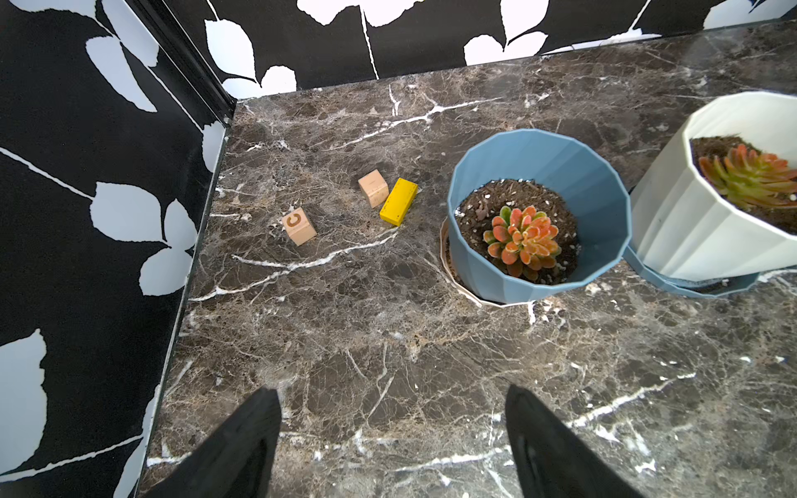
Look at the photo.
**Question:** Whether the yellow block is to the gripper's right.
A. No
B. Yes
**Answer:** B

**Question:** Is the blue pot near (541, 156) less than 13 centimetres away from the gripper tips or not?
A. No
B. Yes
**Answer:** A

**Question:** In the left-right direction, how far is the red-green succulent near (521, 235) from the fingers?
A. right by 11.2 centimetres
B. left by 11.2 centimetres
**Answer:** A

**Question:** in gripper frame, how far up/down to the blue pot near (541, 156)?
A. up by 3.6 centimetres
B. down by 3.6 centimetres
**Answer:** A

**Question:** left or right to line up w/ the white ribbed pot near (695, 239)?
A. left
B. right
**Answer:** B

